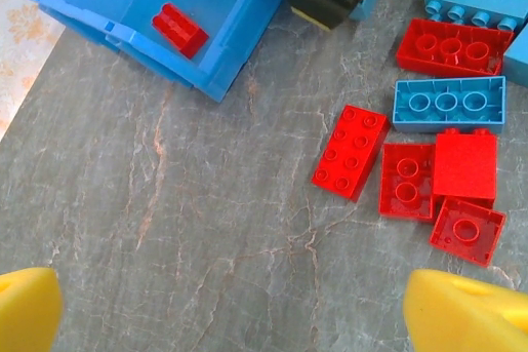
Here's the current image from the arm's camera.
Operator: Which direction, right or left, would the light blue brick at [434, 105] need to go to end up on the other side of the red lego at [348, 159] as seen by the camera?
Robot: left
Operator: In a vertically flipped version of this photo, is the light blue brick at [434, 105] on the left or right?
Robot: right
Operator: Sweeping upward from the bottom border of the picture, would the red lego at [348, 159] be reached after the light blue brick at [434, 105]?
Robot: no
